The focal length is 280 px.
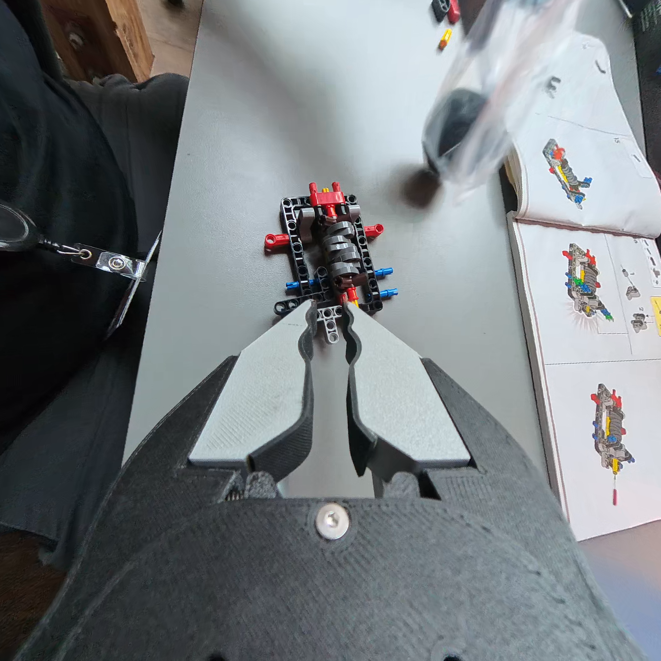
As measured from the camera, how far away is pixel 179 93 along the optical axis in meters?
0.32

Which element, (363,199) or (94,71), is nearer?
(363,199)

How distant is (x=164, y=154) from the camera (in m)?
0.29

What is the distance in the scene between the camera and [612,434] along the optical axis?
0.24 m

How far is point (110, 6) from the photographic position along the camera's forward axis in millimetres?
657

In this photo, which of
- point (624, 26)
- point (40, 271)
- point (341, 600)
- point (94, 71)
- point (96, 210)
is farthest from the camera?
point (94, 71)

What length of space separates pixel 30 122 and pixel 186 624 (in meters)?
0.27

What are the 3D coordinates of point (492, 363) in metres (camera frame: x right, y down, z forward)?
(0.130, 0.026, 0.223)

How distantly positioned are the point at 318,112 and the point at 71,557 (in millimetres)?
416

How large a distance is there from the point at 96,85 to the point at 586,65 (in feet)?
1.82

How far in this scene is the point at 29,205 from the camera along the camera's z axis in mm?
163

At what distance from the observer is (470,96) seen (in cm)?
13.7

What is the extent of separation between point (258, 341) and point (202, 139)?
0.17 meters

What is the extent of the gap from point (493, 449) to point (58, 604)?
8.6 centimetres

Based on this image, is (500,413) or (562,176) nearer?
(500,413)

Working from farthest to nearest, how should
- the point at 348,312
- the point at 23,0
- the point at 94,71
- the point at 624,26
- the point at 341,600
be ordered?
the point at 94,71 → the point at 624,26 → the point at 23,0 → the point at 348,312 → the point at 341,600

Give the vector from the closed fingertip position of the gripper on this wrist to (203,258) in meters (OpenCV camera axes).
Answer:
(-0.081, -0.032, 0.025)

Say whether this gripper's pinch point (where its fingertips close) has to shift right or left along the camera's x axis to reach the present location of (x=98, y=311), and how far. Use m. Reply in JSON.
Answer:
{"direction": "left", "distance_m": 0.186}

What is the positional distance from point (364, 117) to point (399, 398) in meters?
0.25

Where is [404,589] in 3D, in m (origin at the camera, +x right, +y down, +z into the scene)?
(0.011, 0.039, 0.042)

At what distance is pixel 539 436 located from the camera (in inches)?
8.77

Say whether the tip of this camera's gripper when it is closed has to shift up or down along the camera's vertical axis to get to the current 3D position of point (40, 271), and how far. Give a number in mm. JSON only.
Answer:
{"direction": "up", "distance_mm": 23}

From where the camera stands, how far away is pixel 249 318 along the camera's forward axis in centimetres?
17.9

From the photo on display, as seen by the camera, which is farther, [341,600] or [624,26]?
[624,26]

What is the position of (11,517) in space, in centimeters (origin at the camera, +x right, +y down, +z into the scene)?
(-24.7, 14.5, 21.4)

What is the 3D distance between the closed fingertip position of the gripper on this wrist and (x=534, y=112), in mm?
320

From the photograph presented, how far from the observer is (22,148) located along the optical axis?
6.51 inches
